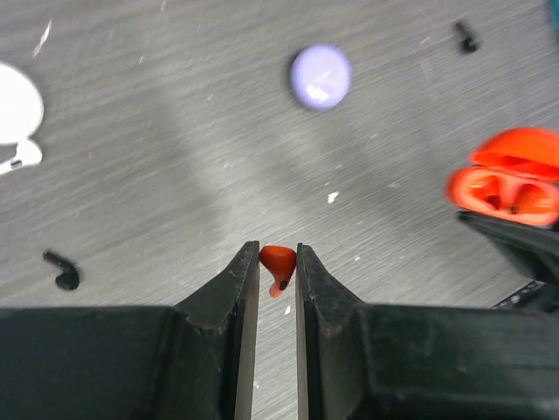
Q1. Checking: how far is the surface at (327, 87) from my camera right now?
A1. Around 0.269 m

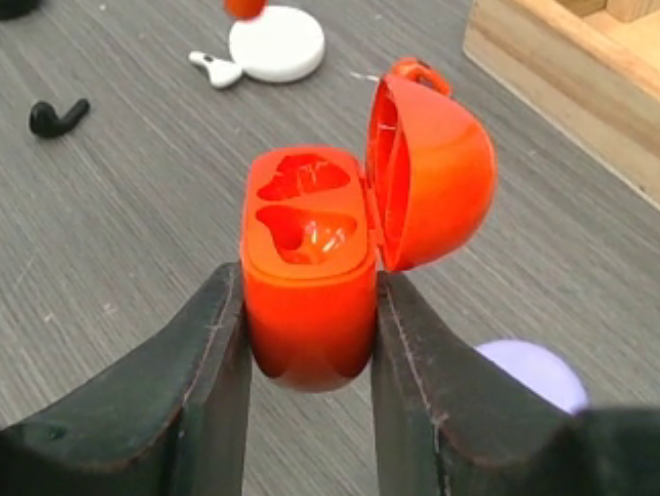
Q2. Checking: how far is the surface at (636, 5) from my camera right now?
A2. Around 0.444 m

